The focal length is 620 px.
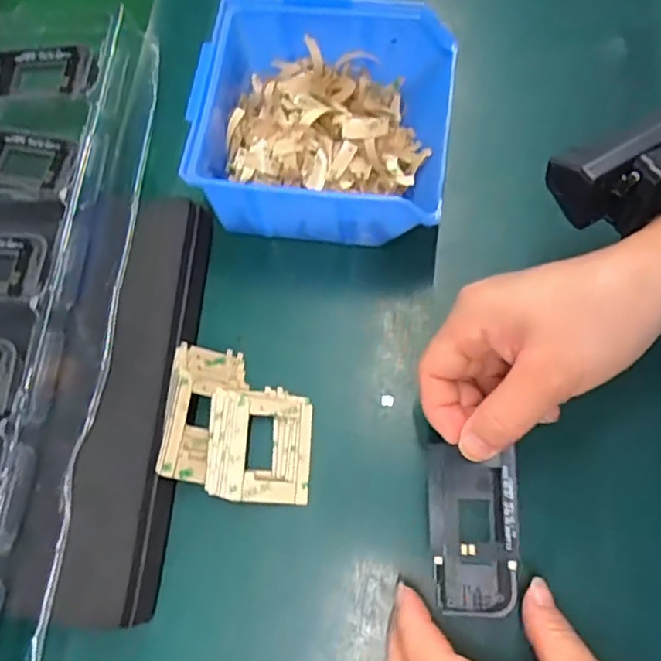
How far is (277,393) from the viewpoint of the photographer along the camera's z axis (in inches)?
13.10

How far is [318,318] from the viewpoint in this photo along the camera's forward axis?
0.400 m

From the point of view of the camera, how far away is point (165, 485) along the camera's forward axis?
30.5cm

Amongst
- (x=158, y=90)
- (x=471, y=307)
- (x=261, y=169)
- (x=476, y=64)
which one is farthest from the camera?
(x=476, y=64)

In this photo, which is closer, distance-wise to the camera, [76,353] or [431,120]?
[76,353]

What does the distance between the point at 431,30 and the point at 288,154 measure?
106 mm

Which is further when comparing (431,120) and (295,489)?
(431,120)

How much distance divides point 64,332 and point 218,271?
0.326 feet

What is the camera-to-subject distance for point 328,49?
1.201ft

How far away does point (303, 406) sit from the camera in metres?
0.332

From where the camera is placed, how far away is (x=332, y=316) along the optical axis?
399mm

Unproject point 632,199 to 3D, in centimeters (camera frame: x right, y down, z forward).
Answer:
(13.3, -5.8, 27.0)

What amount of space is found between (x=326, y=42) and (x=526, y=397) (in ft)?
0.783

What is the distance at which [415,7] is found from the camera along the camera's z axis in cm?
33.6

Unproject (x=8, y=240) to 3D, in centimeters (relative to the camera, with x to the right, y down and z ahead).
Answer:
(-16.8, -4.7, 32.6)

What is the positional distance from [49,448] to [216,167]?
17.4cm

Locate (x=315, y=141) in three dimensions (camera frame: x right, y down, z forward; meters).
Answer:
(-0.008, -0.105, 0.344)

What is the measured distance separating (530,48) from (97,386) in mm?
359

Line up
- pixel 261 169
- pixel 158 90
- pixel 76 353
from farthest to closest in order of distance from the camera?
pixel 158 90 > pixel 261 169 > pixel 76 353

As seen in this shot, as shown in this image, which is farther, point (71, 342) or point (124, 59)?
point (124, 59)

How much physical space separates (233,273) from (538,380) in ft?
0.671

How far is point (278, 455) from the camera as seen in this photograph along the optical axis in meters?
0.325

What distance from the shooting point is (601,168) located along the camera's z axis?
0.267 metres
